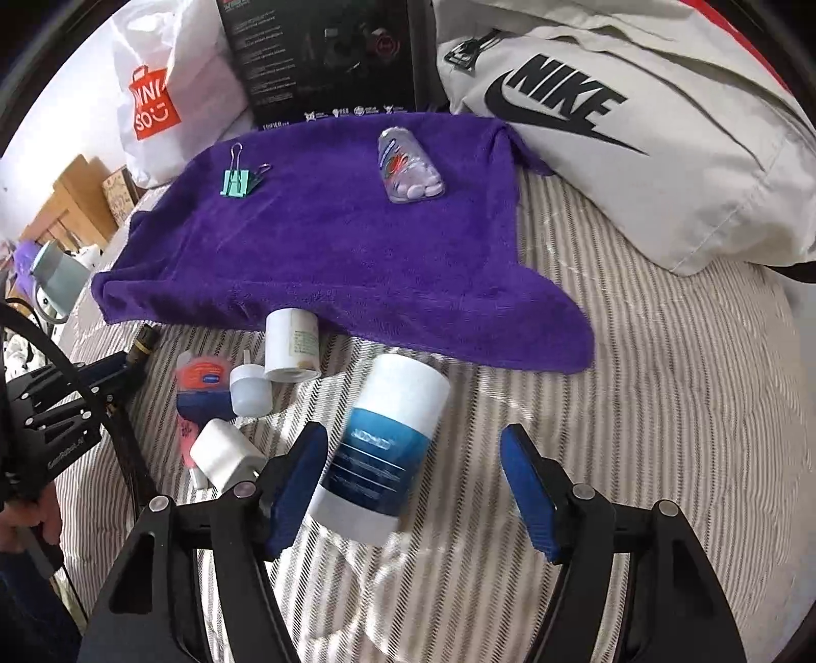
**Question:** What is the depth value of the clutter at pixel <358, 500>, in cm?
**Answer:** About 11 cm from the camera.

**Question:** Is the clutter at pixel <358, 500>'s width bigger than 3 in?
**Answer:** No

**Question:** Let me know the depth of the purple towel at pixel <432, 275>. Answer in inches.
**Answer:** That's 7 in.

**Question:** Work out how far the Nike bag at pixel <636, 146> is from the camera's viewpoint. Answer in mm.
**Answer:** Looks like 130 mm.

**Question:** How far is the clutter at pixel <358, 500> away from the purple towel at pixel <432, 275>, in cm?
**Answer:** Close to 13 cm.

